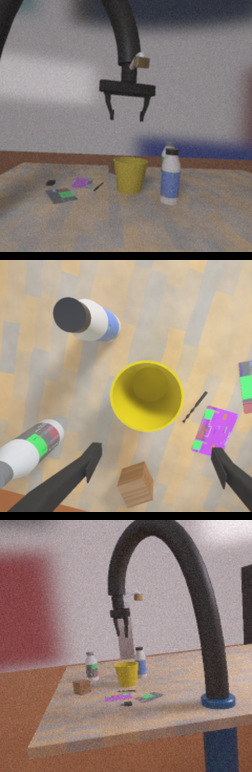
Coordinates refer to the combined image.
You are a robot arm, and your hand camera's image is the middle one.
How much distance lies between the card located at column 214, row 430 and the cup located at column 147, row 396, point to point? Reply in plain English. -> About 12.7 centimetres, straight-line.
How much distance lies between the spot at pixel column 114, row 502 and the spot at pixel column 250, row 364, point to point? Reply in plain English. -> About 34.5 centimetres, straight-line.
How much distance lies between the bottle located at column 86, row 319 and the cube located at column 136, row 485, point to point? Reply in plain English. -> About 25.2 centimetres, straight-line.
How much distance lies between the spot at pixel column 149, row 506 and the spot at pixel column 103, row 428, point to point? Reply in plain English. -> About 17.6 centimetres, straight-line.
How much distance lies between the spot at pixel column 64, row 286 and the spot at pixel column 6, row 509, point to point? Reply in plain English. -> About 159.9 centimetres, straight-line.
